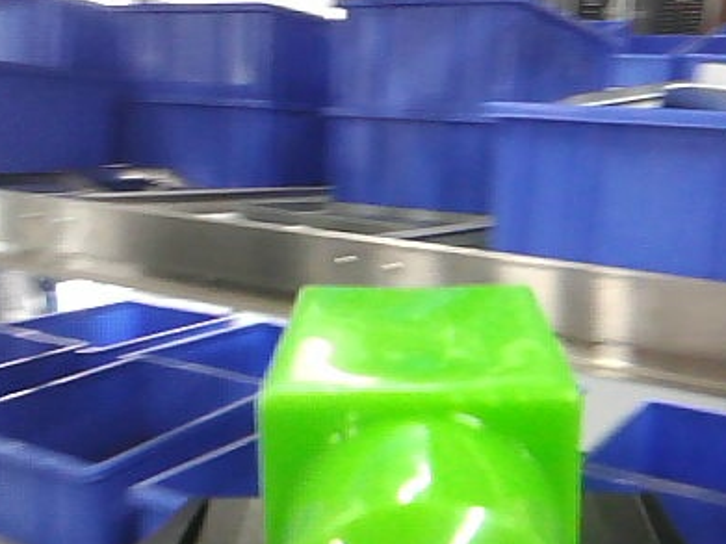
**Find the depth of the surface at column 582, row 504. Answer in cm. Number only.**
10.2

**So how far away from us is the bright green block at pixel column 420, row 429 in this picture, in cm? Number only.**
8.9

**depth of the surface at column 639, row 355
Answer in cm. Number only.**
89.9

